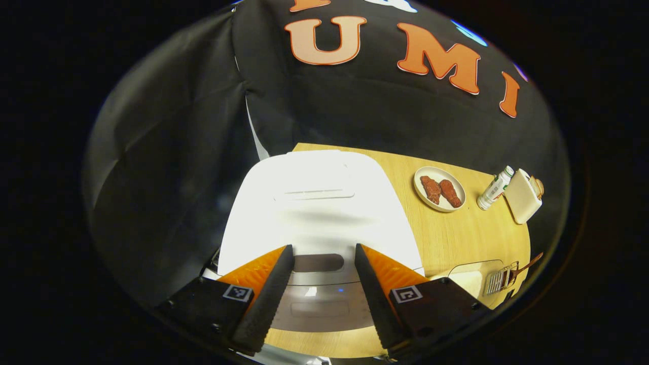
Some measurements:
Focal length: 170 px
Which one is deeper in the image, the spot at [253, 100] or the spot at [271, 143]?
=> The spot at [271, 143].
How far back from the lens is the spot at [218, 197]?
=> 676 millimeters.
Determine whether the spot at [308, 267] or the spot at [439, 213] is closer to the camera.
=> The spot at [308, 267].
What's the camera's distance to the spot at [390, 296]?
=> 68 millimeters.
